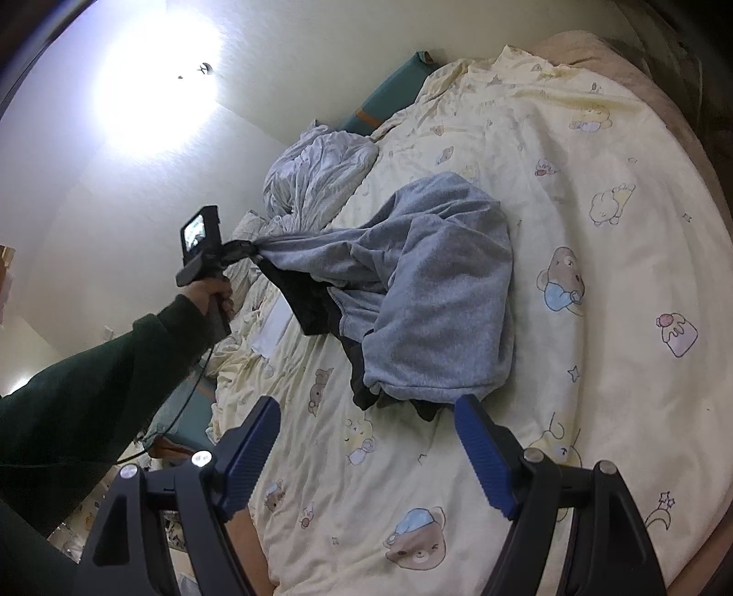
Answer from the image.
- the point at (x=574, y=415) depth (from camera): 13.0 cm
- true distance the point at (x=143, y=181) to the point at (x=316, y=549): 215.8 cm
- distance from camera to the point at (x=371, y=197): 73.3 cm
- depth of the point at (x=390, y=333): 23.3 cm
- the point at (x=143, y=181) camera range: 127.7 cm
